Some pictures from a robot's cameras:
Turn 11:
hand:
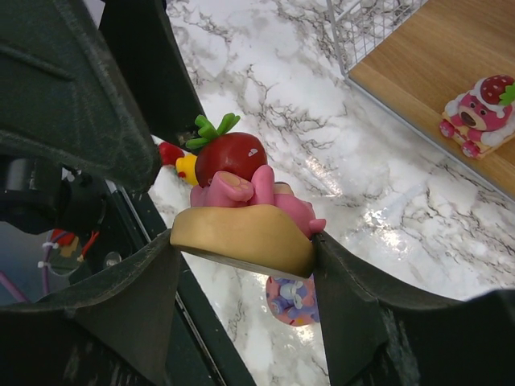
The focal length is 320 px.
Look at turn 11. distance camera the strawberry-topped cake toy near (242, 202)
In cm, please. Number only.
11.4

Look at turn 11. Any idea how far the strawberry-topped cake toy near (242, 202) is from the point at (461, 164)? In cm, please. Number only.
26.0

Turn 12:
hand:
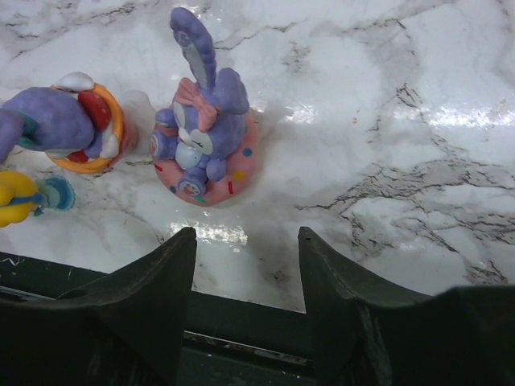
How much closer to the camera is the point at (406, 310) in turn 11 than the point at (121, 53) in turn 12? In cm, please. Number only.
14.4

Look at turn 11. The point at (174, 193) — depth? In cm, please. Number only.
41.3

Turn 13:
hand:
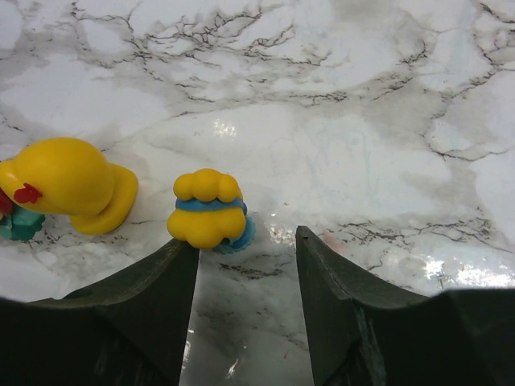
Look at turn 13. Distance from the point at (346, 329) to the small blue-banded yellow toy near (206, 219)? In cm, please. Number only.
6.7

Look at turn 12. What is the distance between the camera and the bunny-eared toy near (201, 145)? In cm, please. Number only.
14.3

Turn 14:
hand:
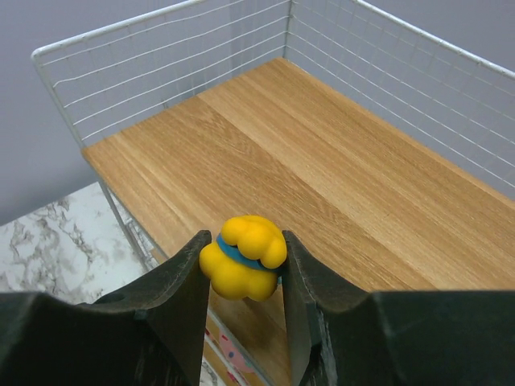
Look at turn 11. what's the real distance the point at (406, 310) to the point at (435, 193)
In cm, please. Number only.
27.6

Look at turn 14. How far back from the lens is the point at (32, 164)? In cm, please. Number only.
62.3

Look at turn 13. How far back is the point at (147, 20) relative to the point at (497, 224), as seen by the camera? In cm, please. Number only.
7.7

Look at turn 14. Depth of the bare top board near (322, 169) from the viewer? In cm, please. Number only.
21.1

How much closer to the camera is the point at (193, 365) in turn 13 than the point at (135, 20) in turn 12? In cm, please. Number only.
5.0

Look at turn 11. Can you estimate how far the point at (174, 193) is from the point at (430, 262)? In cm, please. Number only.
30.2

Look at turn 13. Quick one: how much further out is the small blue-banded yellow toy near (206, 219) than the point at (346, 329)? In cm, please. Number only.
5.2

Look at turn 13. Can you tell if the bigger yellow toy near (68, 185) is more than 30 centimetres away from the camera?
No

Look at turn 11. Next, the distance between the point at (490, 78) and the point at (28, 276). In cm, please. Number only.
60.6

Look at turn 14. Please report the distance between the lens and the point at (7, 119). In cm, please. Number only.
54.1

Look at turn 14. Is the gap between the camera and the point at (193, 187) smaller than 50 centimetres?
Yes

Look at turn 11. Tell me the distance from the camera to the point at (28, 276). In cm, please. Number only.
47.0

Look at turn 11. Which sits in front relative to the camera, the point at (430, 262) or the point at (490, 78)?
point at (490, 78)

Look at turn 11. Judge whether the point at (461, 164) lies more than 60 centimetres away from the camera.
No

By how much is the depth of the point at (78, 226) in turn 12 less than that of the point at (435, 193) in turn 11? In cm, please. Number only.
7.5

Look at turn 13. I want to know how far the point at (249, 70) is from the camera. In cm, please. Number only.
19.0

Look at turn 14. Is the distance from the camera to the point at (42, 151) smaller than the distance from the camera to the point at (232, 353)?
No

